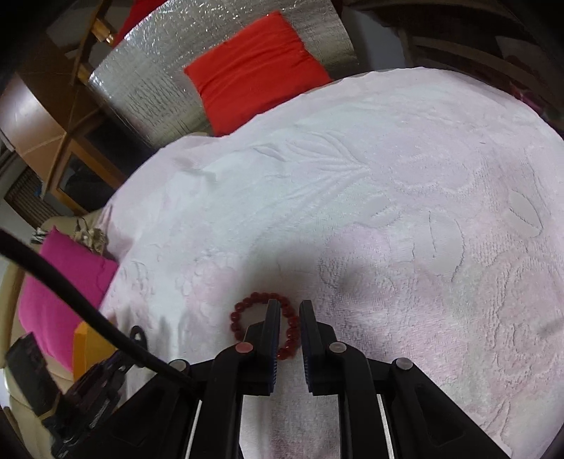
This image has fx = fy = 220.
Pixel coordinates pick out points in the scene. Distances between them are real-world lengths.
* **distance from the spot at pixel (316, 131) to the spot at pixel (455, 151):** 7.8 in
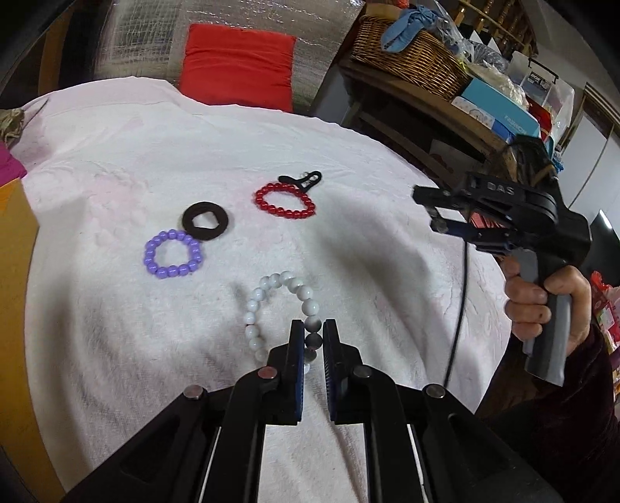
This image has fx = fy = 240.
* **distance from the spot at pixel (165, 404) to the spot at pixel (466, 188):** 10.0 in
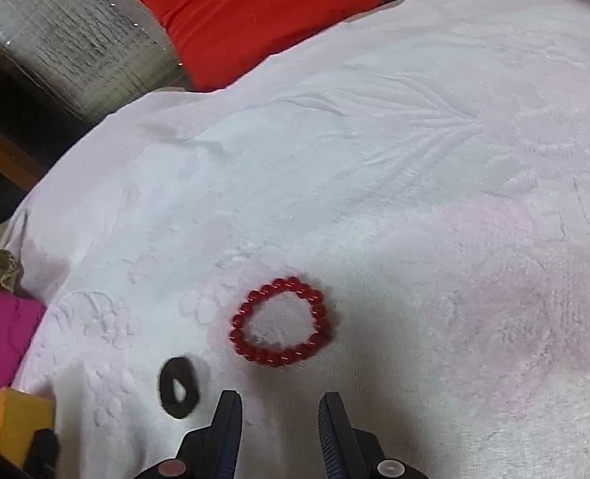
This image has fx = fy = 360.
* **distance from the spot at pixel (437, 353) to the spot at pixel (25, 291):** 27.5 in
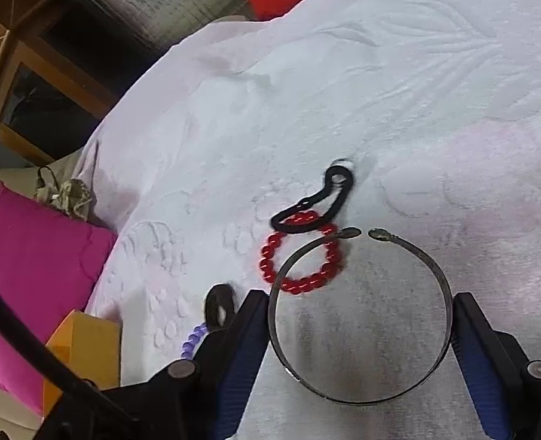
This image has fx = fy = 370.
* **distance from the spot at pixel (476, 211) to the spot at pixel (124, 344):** 15.4 in
